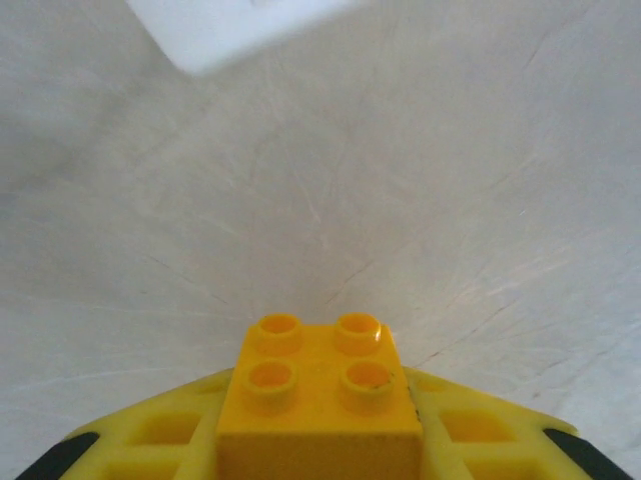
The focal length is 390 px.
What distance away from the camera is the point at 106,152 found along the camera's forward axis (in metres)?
0.095

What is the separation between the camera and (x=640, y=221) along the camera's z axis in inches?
4.07

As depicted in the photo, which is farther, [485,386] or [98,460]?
[485,386]

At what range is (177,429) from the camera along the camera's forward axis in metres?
0.071

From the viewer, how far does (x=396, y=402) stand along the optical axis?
70mm

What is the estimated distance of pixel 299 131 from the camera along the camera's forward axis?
0.310 ft

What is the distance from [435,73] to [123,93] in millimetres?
73

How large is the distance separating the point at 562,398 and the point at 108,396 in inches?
5.40

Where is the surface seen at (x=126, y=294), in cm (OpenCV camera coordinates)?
(-5.1, 1.4, 10.6)

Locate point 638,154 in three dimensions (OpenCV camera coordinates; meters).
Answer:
(0.082, -0.022, 0.098)

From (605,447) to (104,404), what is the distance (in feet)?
0.516

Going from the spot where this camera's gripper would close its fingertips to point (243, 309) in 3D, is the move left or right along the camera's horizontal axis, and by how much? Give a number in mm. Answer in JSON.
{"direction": "left", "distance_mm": 20}

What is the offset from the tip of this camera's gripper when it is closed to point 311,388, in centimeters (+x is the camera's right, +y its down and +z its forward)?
(-0.1, -0.8, -2.0)

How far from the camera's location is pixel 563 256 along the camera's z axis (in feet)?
0.347

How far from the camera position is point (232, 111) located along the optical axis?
9.3 cm

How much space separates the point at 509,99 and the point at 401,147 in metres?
0.028

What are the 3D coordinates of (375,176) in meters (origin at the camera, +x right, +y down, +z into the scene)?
(0.015, -0.016, 0.098)

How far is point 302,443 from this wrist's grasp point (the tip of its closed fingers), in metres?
0.027

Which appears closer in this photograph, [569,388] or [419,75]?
[419,75]

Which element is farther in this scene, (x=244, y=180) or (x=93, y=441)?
(x=244, y=180)

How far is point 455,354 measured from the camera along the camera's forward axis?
4.48 inches

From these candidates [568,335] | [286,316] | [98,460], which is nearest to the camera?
[98,460]

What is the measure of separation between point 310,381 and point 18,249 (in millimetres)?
85

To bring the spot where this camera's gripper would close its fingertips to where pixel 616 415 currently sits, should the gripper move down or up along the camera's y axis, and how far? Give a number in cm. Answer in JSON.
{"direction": "down", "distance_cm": 1.9}

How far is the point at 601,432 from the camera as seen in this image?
124 millimetres

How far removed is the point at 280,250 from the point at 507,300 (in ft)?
0.211

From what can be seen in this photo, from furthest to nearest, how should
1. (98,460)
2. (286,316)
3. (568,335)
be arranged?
(568,335) > (286,316) > (98,460)
